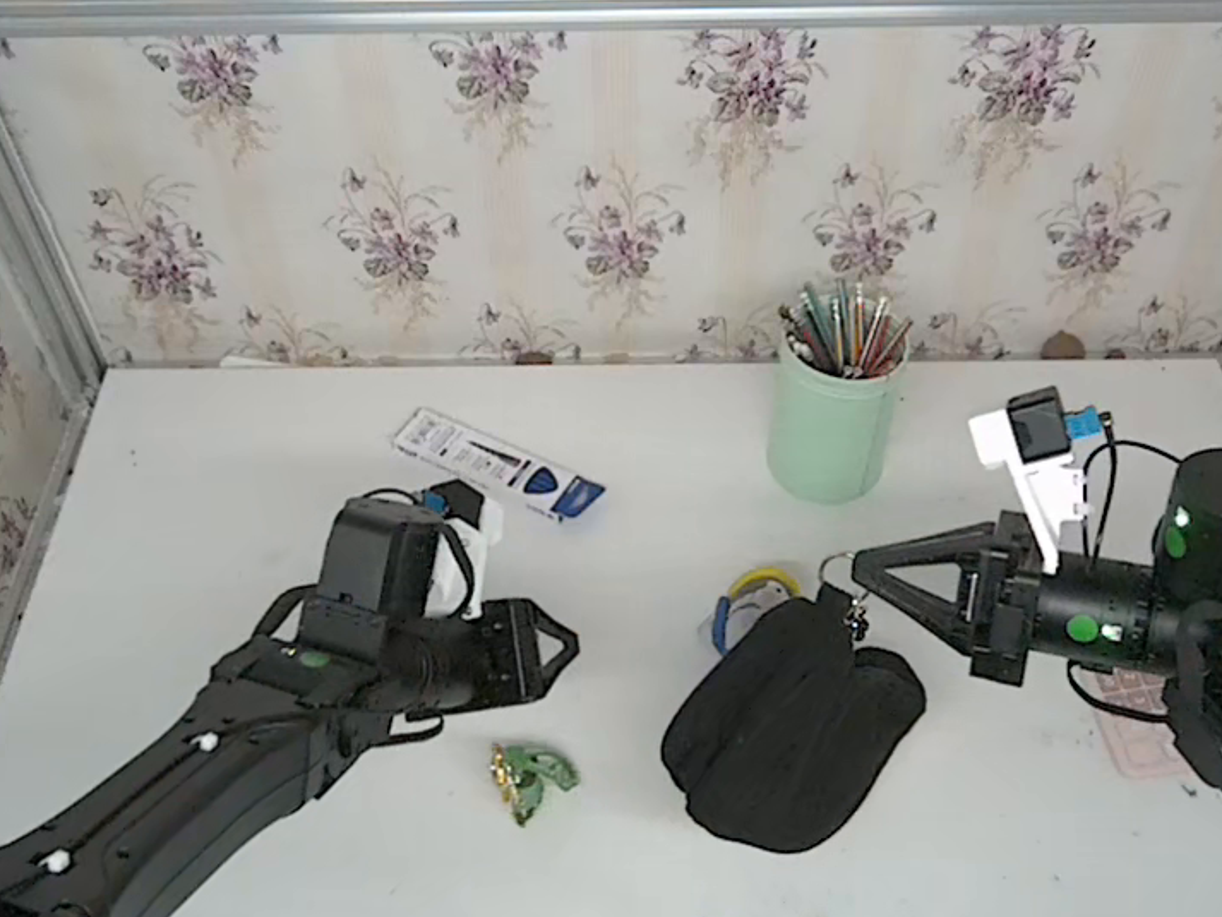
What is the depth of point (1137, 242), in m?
1.183
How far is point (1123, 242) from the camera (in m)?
1.184
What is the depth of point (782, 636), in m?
0.747
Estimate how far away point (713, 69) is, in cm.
104.9
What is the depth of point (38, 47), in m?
1.025
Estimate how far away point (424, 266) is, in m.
1.189
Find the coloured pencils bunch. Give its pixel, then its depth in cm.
(852, 336), 107.1 cm
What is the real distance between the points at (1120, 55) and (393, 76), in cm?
60.7
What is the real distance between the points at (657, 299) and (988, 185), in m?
0.324
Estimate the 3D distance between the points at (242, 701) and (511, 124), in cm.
64.4
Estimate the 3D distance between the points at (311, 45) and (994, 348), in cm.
70.9
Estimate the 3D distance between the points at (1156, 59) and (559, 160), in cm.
51.1
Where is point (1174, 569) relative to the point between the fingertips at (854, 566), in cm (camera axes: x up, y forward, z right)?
0.5, -9.8, 14.0
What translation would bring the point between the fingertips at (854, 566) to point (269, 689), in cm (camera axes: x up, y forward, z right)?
-5.5, -9.1, -30.5
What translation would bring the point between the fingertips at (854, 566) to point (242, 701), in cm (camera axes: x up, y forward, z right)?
-5.8, -10.6, -31.4
